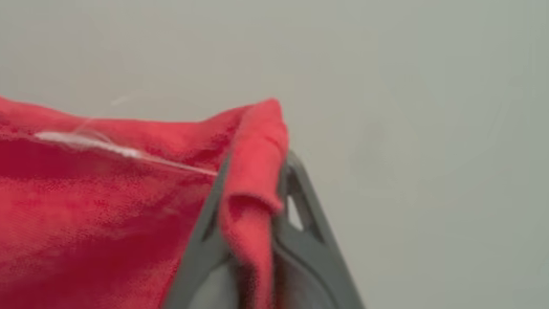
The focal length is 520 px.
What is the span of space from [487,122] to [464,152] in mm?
23

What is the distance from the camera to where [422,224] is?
34.5 cm

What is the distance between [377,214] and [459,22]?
0.438 ft

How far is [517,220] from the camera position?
0.335m

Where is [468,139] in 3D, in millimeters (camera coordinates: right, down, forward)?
(121, -10, 332)

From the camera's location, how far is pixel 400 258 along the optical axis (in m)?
0.351

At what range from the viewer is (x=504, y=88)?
0.325m

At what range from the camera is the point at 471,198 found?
33.8 cm

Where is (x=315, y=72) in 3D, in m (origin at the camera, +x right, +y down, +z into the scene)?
(0.026, -0.054, 0.336)

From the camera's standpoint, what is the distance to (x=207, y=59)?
0.344 metres

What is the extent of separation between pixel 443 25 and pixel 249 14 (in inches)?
4.82

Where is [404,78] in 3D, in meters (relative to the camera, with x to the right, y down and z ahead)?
(0.082, -0.049, 0.330)

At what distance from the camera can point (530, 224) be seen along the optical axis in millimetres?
335

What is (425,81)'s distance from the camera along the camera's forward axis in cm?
32.9

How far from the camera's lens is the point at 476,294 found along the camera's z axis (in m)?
0.344
